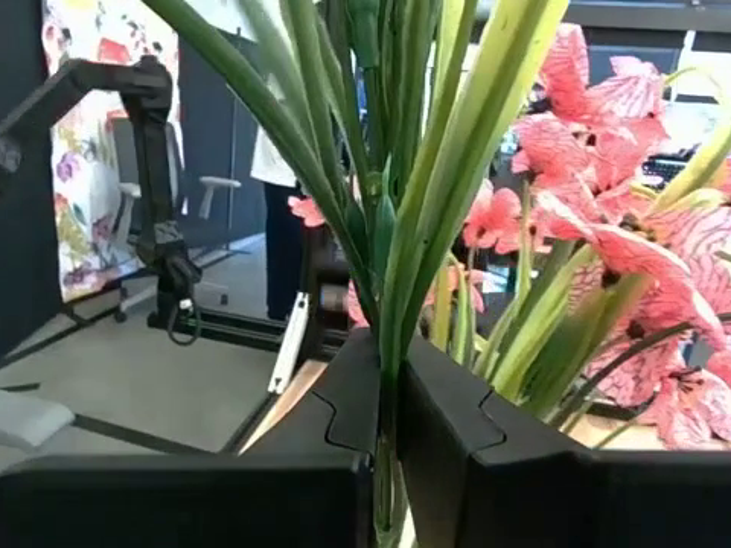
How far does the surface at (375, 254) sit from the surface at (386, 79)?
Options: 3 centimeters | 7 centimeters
3 centimeters

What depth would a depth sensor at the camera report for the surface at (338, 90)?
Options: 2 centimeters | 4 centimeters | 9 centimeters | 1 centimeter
9 centimeters

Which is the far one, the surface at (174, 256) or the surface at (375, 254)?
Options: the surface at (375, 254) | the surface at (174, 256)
the surface at (174, 256)

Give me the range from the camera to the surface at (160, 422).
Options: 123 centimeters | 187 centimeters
187 centimeters

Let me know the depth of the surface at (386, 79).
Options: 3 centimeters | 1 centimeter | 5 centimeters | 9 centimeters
9 centimeters

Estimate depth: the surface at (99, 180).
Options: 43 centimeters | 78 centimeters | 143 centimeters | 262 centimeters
262 centimeters

